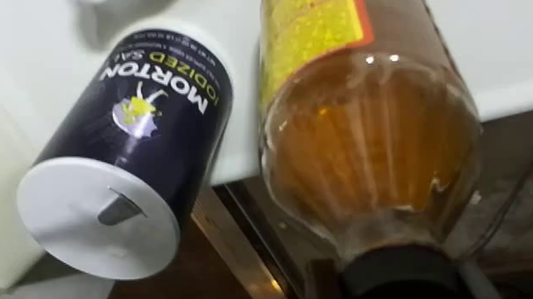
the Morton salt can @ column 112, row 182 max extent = 15.0 cm
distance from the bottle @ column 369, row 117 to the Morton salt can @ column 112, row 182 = 16.7 cm
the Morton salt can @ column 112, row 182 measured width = 7.8 cm
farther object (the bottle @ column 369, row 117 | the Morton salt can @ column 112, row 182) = The Morton salt can
